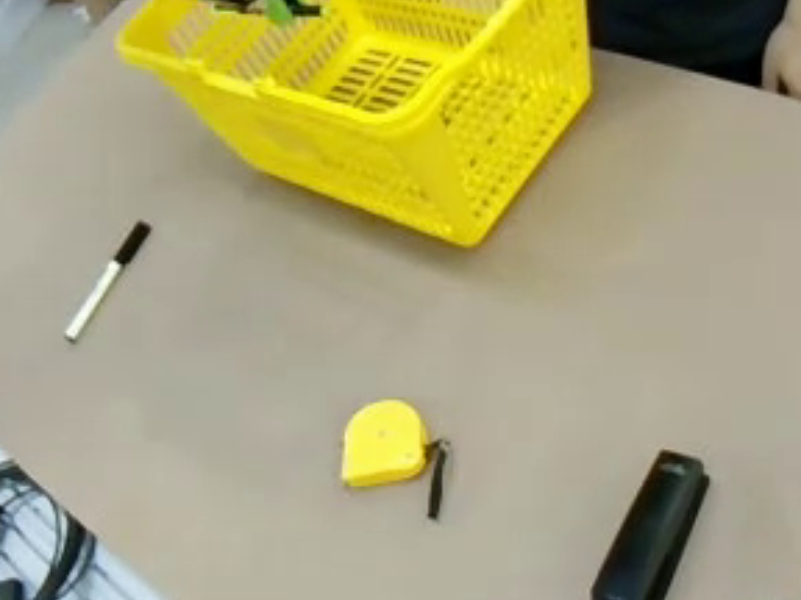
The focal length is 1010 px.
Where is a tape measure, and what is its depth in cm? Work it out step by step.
Pixel: (382, 448)
Edge pixels: (345, 432), (443, 470)
Span in pixels = sqrt((443 - 345)^2 + (470 - 432)^2) = 105 px
Physical span: about 7.5 cm
Depth = focal length * physical span / span in pixels = 1010 * 7.5 / 105 = 72.1 cm
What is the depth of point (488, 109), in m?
0.705
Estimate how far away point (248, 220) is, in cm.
90.7
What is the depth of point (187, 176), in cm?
97.5
